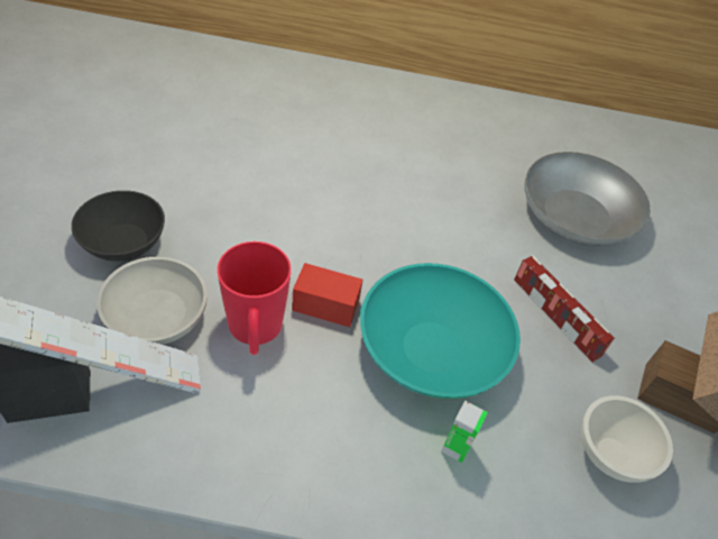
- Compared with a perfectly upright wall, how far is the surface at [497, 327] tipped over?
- about 46 deg
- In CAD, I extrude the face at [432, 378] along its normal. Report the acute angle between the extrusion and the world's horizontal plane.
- about 62 deg
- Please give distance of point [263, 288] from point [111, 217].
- about 22 centimetres
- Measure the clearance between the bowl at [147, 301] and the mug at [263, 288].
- about 2 centimetres
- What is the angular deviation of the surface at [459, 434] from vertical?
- about 0 deg
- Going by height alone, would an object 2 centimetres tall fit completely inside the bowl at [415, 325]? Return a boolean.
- true
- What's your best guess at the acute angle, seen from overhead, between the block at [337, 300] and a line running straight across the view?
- about 15 deg
